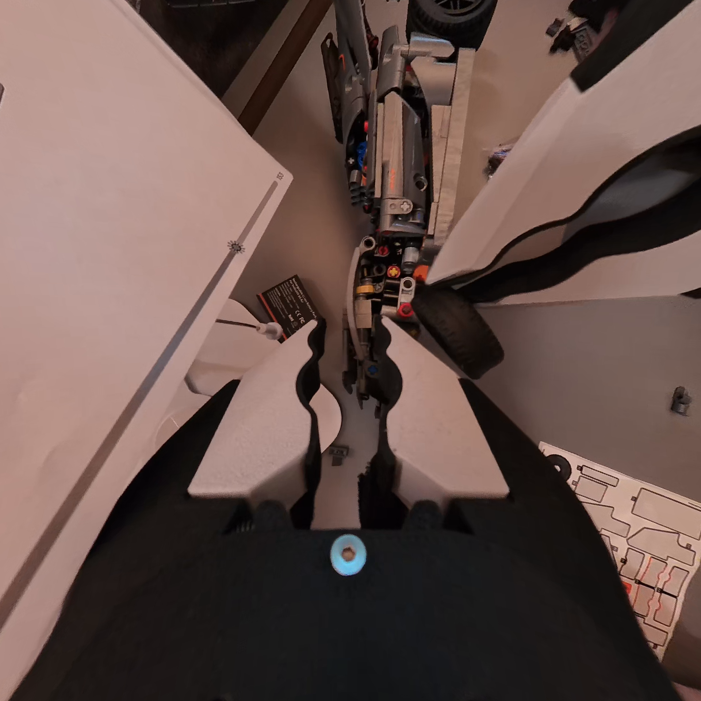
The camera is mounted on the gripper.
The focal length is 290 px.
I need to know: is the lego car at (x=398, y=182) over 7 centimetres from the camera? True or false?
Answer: True
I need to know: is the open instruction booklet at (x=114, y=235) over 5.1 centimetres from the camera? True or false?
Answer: True
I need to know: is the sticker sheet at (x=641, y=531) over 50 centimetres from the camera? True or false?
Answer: False
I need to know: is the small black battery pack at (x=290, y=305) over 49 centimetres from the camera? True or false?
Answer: False
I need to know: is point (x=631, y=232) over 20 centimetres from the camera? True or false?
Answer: False
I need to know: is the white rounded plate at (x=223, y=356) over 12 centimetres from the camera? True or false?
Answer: True
